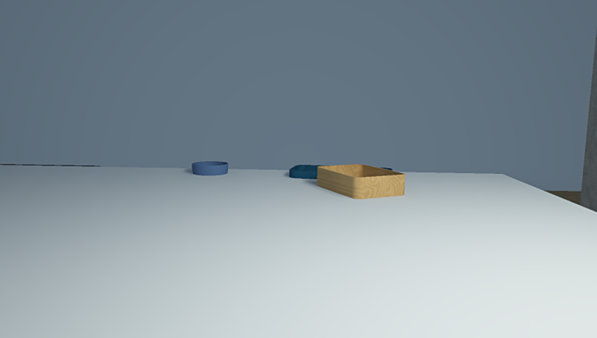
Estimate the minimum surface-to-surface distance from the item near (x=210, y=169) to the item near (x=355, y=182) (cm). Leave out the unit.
16
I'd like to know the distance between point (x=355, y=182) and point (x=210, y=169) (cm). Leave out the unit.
25
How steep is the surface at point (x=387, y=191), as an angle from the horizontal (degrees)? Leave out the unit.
90
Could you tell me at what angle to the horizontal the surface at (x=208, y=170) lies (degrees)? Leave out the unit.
86
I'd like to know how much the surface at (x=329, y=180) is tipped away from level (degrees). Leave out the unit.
90
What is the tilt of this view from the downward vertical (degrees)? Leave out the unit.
82
